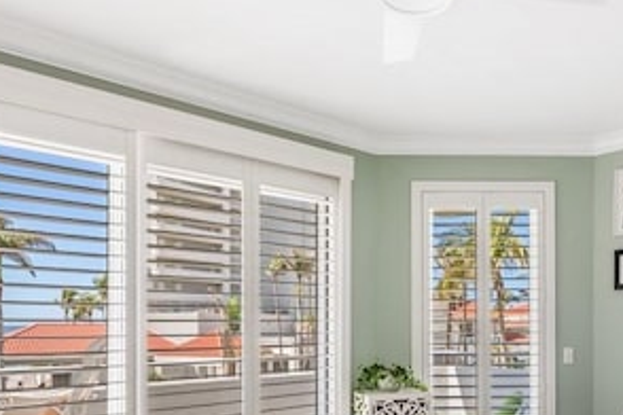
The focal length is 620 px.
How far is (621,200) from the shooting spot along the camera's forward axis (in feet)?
12.5

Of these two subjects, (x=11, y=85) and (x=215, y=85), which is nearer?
(x=11, y=85)

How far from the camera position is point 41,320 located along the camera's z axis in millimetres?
2937

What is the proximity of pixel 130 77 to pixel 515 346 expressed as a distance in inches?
107

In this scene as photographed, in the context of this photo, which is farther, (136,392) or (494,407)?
(494,407)

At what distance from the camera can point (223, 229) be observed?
11.6 ft

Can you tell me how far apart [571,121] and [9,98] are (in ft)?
9.53

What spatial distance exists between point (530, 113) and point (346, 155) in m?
1.19

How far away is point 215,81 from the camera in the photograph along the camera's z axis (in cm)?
350

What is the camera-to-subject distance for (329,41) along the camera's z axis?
2901 millimetres

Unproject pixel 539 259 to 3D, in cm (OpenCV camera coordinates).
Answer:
(154, 34, 400)

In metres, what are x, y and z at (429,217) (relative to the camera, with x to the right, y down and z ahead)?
(0.81, 0.06, 4.18)

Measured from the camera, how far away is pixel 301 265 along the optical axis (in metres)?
3.83

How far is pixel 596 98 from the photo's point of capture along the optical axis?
131 inches

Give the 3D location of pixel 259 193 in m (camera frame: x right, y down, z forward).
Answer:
(-0.26, -0.06, 3.70)

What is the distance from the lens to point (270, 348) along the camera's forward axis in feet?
11.9

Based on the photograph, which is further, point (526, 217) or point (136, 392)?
point (526, 217)

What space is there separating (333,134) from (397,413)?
177 centimetres

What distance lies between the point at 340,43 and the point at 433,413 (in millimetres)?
2330

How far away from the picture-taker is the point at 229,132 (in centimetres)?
358

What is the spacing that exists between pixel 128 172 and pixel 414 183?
1822mm
